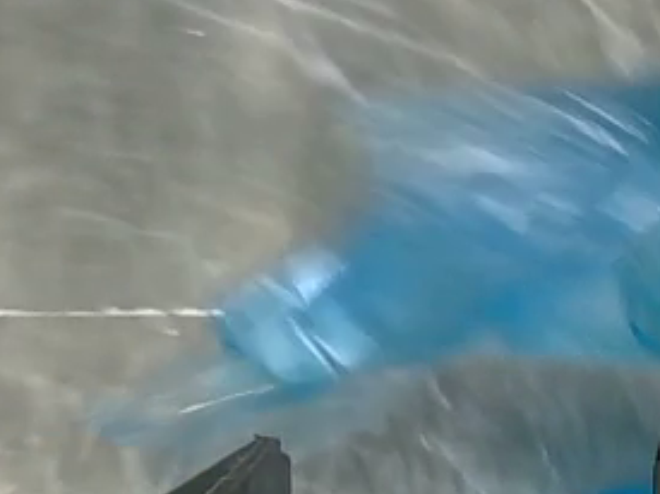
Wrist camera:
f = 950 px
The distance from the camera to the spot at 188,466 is 40.1cm.
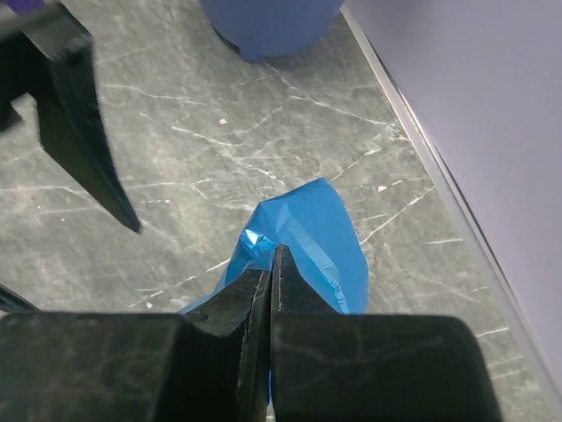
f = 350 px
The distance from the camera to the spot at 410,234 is 51.9cm.
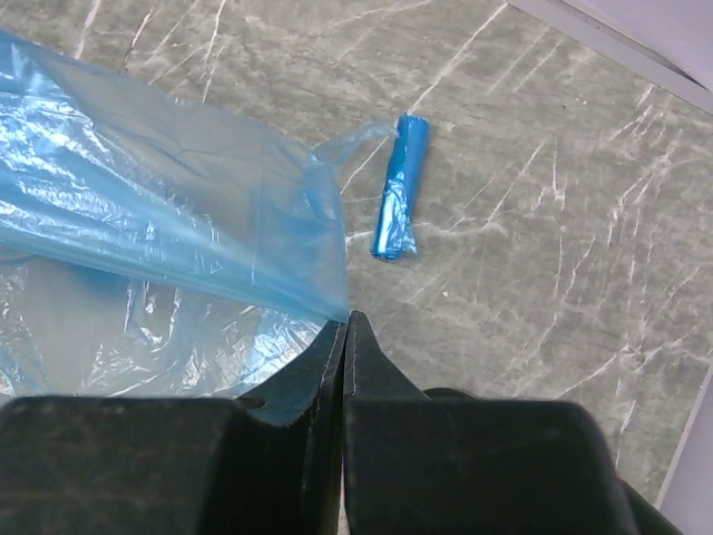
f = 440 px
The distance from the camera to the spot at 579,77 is 40.9cm.
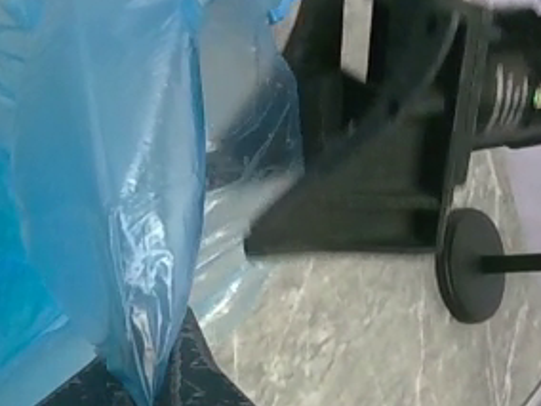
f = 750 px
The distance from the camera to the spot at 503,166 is 81.9cm.
